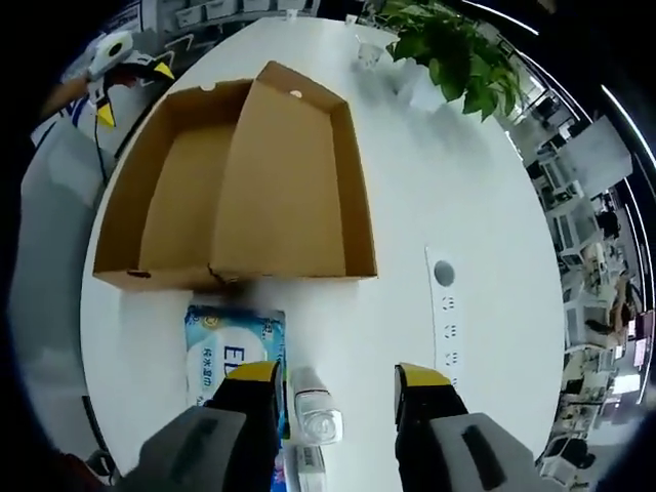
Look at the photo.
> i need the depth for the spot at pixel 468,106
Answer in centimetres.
32.8cm.
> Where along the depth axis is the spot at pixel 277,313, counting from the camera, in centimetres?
22.9cm.
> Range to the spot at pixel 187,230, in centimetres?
22.4cm.
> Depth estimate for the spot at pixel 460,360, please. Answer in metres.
0.270m.
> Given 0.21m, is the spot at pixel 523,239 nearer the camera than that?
No.
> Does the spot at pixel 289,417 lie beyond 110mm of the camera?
Yes.
